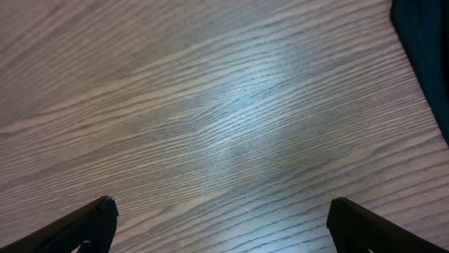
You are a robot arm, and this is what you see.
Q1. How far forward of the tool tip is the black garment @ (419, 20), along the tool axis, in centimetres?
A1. 15.6 cm

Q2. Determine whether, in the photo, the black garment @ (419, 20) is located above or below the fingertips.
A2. Above

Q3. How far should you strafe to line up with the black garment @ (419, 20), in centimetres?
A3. Right by 17.9 cm

